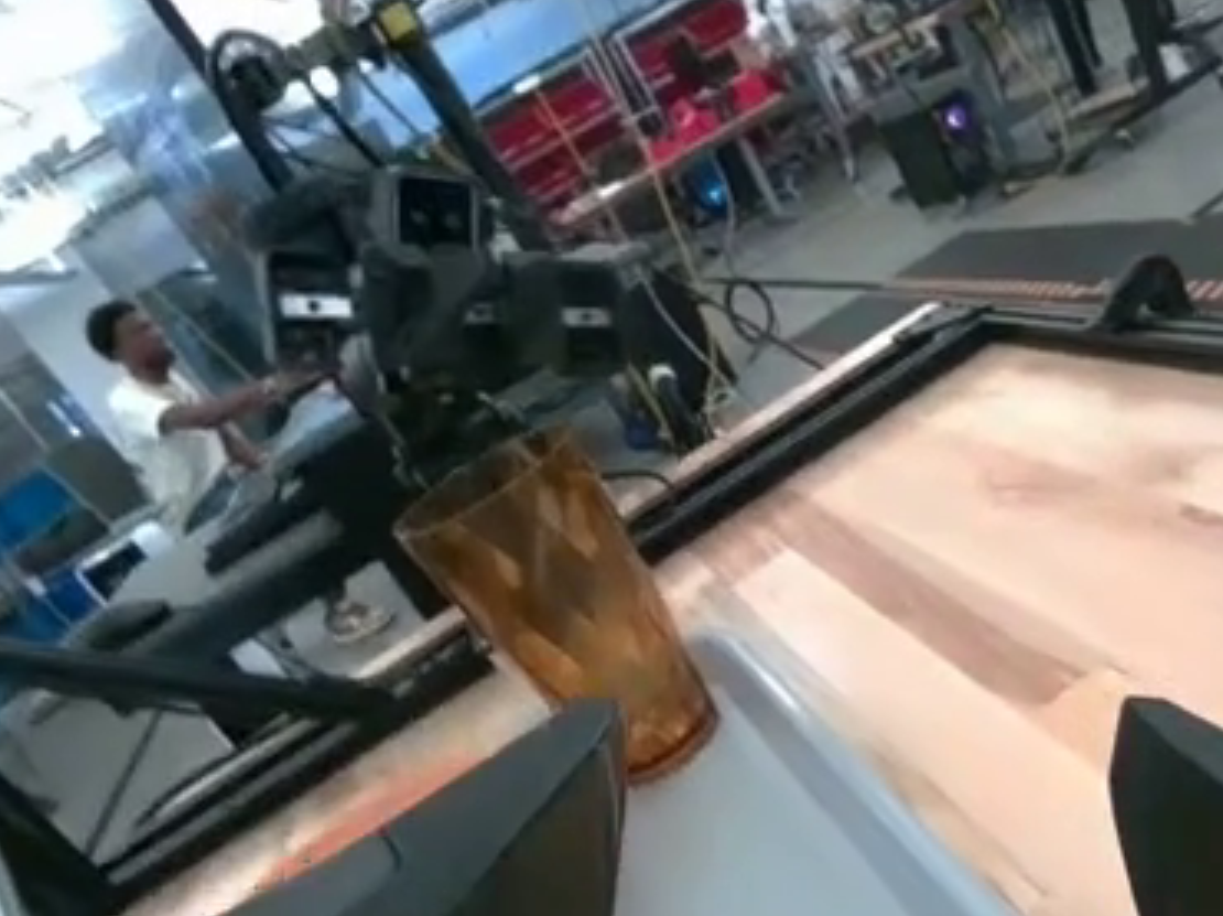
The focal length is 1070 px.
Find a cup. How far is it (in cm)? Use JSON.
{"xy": [513, 530], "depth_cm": 44.4}
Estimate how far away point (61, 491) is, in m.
4.623
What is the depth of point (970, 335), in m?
0.794
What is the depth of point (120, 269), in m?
4.651
